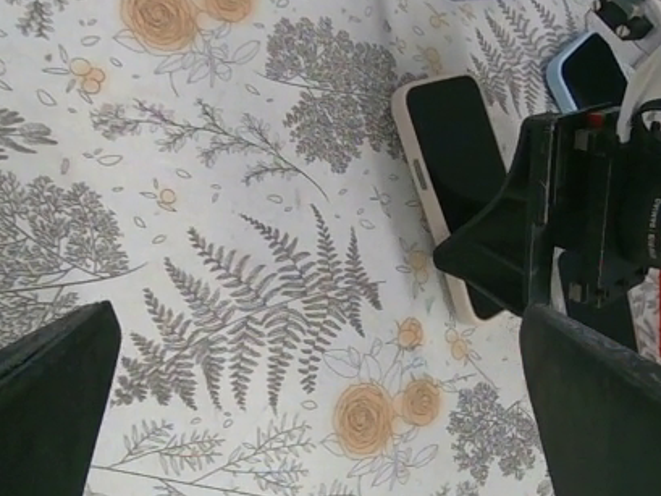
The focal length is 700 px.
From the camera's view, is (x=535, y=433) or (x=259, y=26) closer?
(x=259, y=26)

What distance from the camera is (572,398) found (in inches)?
4.64

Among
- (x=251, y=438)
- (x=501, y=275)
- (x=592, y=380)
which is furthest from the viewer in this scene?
(x=501, y=275)

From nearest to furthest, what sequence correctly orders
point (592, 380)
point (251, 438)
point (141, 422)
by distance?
point (592, 380) < point (141, 422) < point (251, 438)

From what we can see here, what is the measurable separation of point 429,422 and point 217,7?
0.259 metres

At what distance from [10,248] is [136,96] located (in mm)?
93

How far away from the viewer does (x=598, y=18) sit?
0.315m

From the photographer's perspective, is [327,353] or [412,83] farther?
[412,83]

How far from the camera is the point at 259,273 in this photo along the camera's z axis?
35.7cm

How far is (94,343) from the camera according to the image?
0.135 m

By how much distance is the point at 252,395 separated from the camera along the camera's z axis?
348mm

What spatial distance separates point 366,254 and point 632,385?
300mm

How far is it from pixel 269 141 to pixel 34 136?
0.387ft

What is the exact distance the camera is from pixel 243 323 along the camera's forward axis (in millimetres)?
349

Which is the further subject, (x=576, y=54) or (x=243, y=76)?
(x=576, y=54)

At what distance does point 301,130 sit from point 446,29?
0.138 m

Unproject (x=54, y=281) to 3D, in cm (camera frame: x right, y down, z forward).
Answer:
(-12.1, 1.5, 30.3)

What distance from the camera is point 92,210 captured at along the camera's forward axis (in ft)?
1.035

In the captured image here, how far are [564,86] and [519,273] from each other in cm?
19.6

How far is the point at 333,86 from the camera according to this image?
396 mm

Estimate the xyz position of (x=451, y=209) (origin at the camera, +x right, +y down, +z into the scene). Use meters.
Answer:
(0.072, -0.023, 0.414)

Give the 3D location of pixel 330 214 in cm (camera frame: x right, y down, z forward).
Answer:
(0.0, -1.9, 38.5)

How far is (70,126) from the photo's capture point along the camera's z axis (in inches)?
12.34
